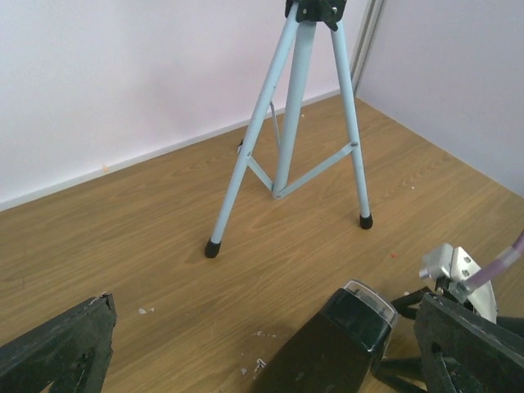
(1) On which side of the tripod feet located at (211, 249), left or right as the camera sees it, should a brace go so it doesn't tip when the gripper pushes it sideways?
Solution: left
(2) Sweeping right in the camera image, does the gripper travel toward or away from the tripod feet located at (211, 249)?
Solution: away from
